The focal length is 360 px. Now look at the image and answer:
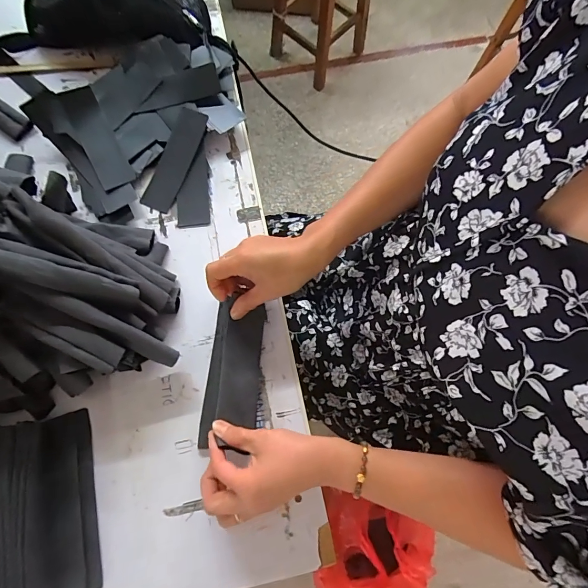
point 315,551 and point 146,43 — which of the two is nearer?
point 315,551

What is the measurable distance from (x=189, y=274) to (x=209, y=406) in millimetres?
172

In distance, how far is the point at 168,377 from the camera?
0.445m

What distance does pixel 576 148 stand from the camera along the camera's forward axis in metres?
0.193

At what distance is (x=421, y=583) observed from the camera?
761 millimetres

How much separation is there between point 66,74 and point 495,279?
0.669 m

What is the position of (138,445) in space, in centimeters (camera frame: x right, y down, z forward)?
(-18.2, 17.7, 42.4)

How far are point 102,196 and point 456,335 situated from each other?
47.5cm

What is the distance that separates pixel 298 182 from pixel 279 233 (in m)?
0.881

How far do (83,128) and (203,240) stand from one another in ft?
0.752

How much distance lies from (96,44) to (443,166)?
583 millimetres

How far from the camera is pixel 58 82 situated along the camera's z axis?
1.836 feet

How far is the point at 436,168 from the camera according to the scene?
29.4 cm

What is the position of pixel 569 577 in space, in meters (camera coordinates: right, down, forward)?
(0.182, 0.187, 0.239)

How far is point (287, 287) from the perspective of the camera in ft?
1.323

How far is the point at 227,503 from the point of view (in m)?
0.357

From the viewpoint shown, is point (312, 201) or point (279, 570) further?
point (312, 201)

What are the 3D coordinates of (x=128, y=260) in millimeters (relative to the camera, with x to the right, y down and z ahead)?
(-196, -40, 429)

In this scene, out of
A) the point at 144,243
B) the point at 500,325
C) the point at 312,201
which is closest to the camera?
the point at 500,325

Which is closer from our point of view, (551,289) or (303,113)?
(551,289)

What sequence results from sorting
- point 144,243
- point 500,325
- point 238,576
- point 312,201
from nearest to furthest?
point 500,325
point 238,576
point 144,243
point 312,201

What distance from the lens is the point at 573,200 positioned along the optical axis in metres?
0.191

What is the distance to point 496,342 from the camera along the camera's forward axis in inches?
8.95
